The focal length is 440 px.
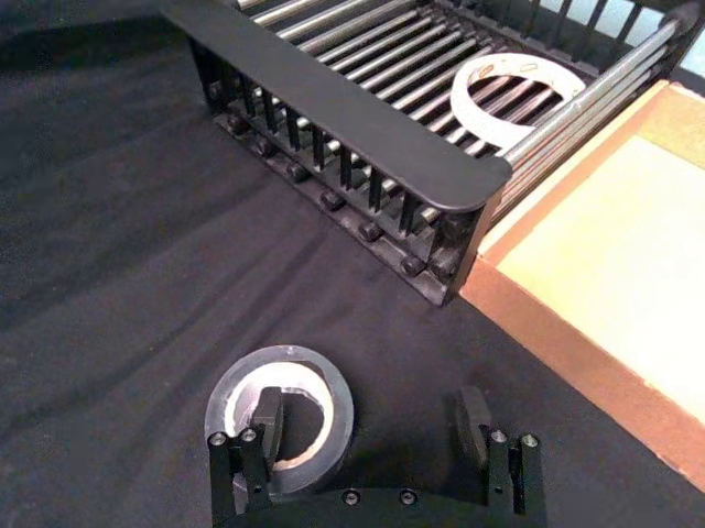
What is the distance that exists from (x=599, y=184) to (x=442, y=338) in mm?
156

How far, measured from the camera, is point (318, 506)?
11.4cm

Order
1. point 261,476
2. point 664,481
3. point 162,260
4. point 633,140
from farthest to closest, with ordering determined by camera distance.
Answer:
point 633,140 > point 162,260 > point 664,481 > point 261,476

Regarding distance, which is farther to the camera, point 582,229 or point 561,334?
point 582,229

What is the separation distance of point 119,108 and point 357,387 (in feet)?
0.908

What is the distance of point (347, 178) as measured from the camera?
0.791ft

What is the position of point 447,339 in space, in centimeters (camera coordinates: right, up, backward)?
(4.6, -3.5, -21.8)

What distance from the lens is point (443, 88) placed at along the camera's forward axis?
0.323 m

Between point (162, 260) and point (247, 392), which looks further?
point (162, 260)

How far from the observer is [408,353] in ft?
0.701

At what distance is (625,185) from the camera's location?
27.7cm

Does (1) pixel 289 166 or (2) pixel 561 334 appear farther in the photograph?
(1) pixel 289 166

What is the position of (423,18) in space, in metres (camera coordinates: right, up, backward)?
(0.059, 0.220, -0.374)

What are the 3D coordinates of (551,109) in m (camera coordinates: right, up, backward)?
(0.139, 0.115, -0.305)

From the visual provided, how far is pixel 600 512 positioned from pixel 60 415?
23.7 cm

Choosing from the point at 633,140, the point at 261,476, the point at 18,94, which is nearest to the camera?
the point at 261,476

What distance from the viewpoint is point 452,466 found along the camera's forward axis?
0.185 meters

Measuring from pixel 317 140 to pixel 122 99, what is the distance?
7.37 inches

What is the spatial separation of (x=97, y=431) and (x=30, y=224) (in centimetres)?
14.4

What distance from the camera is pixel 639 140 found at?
0.302m

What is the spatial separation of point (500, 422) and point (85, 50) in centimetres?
42.8

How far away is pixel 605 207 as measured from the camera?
0.266 meters

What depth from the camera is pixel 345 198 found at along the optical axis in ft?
0.808
